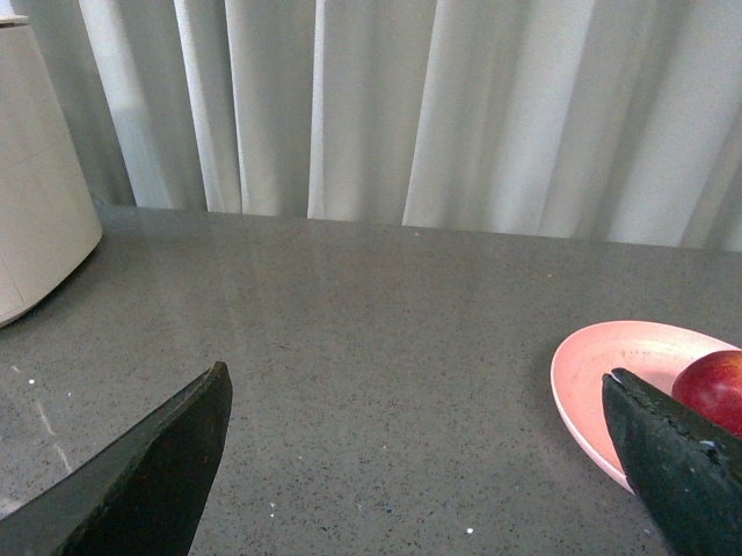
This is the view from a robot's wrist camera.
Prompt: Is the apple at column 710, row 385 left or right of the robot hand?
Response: right

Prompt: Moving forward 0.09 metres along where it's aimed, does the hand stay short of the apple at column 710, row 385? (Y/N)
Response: Y

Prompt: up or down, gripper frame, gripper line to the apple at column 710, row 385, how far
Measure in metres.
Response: down 0.173

